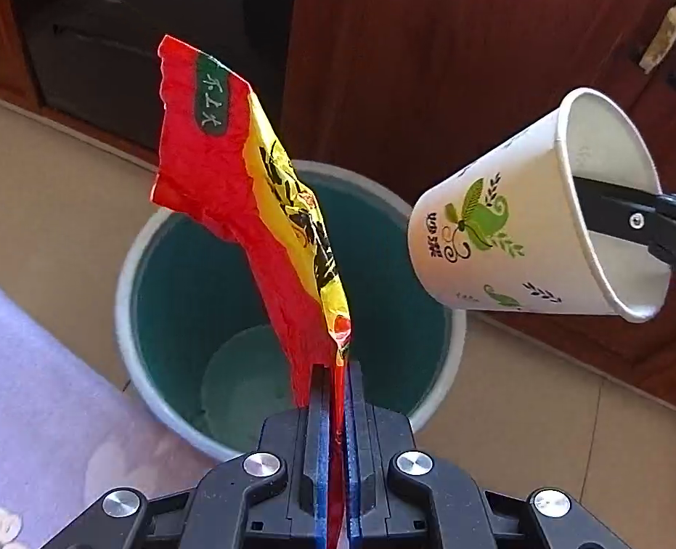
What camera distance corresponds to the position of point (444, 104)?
45.1cm

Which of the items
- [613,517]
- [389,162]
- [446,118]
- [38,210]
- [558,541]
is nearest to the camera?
[558,541]

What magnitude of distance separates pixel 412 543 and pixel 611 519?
86.6 cm

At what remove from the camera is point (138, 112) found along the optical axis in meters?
0.68

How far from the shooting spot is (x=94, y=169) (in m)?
0.83

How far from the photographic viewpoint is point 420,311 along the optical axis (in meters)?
0.35

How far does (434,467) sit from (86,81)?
0.85m

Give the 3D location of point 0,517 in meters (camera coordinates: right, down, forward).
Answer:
(-0.154, 0.113, 0.137)

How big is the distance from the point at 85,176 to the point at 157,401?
78.7cm

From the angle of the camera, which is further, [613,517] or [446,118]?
[613,517]

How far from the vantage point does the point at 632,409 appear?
751 millimetres

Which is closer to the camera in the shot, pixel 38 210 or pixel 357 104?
pixel 357 104

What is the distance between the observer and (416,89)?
0.45 m

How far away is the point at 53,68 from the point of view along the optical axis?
66.8cm

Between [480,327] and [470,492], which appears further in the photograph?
[480,327]

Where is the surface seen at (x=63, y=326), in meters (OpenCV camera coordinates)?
(-0.473, 0.092, 0.663)

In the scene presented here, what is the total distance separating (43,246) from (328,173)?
2.242ft

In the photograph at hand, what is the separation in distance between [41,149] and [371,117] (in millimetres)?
806

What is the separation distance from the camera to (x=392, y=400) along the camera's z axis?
37.4 centimetres

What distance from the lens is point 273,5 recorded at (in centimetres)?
42.6

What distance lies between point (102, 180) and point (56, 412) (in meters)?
0.79

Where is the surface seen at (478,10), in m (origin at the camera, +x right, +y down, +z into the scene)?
(0.132, -0.245, 0.349)

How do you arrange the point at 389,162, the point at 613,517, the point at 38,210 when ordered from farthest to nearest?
the point at 38,210 → the point at 613,517 → the point at 389,162
